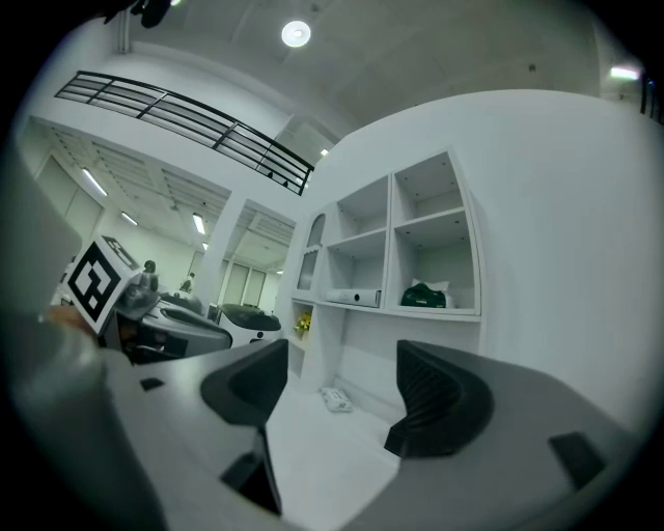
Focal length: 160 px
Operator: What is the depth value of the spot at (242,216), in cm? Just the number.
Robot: 255.7
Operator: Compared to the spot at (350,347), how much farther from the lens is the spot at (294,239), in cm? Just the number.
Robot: 124.5
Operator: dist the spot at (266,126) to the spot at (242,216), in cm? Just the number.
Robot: 186.5
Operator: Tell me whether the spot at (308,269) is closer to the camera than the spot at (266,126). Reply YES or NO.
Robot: YES
